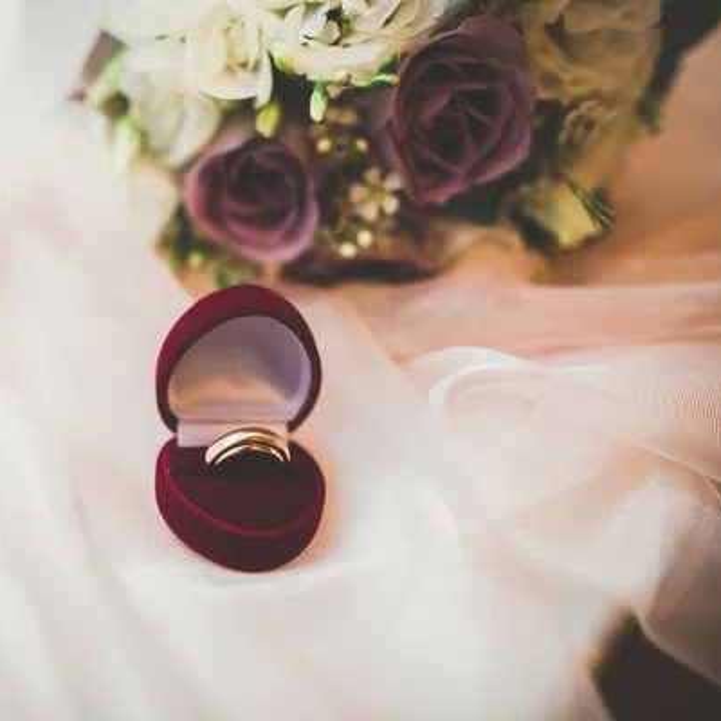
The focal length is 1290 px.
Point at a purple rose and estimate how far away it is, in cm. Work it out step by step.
Location: (460, 110)
Opposite edges: (417, 202), (501, 22)
Apparent size = √((501 − 417)² + (202 − 22)²) = 199 px
Real size ≈ 6.1 cm
Depth = focal length × real size ÷ apparent size = 1290 × 6.1 ÷ 199 = 39.5 cm
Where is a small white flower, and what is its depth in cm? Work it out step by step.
Location: (168, 103)
Opposite edges: (143, 45), (190, 159)
Apparent size = √((190 − 143)² + (159 − 45)²) = 123 px
Real size ≈ 3.8 cm
Depth = focal length × real size ÷ apparent size = 1290 × 3.8 ÷ 123 = 39.9 cm
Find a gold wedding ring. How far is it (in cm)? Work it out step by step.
Location: (247, 446)
Opposite edges: (206, 449), (287, 444)
Apparent size = √((287 − 206)² + (449 − 444)²) = 81 px
Real size ≈ 2.3 cm
Depth = focal length × real size ÷ apparent size = 1290 × 2.3 ÷ 81 = 36.6 cm
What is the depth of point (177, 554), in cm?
35.8
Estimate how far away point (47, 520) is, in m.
0.354
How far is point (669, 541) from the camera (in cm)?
35.2
